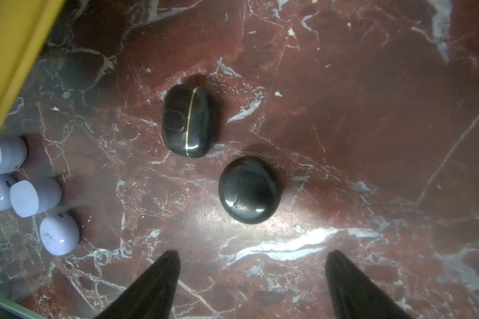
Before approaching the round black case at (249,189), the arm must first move 0.2 centimetres left and 0.9 centimetres up.
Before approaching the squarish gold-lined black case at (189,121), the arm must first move 4.7 centimetres left and 5.0 centimetres up.
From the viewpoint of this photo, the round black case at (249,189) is 13.1 centimetres away.
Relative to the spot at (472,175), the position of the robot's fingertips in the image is lower.
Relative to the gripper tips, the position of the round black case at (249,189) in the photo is higher.
